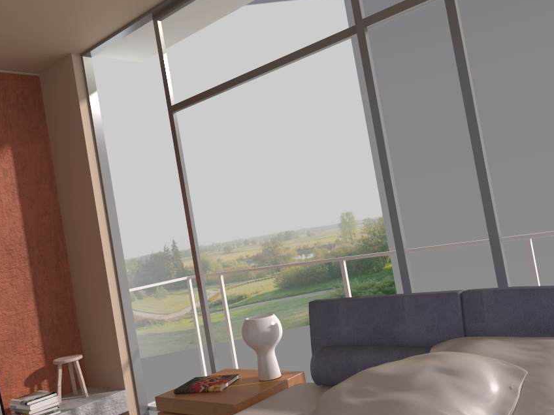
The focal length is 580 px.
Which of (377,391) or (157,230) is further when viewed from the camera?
(157,230)

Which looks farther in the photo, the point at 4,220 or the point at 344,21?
the point at 344,21

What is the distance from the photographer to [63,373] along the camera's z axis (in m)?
4.99

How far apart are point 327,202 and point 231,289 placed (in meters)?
5.02

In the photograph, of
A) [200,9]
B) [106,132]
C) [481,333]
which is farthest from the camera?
[106,132]

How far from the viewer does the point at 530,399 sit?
1931mm

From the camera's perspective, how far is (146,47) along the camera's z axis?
5105mm

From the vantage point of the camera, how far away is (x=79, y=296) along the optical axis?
5.13 metres

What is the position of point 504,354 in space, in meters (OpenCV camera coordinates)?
(0.83, 0.54, 2.14)

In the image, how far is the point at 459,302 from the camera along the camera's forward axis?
254 cm

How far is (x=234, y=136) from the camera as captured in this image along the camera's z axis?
877 inches

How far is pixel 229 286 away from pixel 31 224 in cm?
1707

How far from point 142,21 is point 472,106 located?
2703 mm

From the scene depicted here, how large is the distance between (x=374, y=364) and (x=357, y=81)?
853 inches

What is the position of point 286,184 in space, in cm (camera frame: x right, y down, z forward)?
(36, -87, 2248)

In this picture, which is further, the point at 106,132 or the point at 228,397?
the point at 106,132

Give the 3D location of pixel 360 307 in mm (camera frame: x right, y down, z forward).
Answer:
(412, 490, 2855)

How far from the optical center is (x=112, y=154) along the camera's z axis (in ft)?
70.3

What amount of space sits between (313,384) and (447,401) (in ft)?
3.45

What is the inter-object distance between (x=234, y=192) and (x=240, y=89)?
13.1 feet

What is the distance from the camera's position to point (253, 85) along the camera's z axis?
2255 cm

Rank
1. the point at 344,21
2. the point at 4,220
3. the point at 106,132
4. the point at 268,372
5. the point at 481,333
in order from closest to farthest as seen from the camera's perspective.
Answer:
the point at 481,333
the point at 268,372
the point at 4,220
the point at 106,132
the point at 344,21

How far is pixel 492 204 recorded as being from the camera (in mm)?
2869
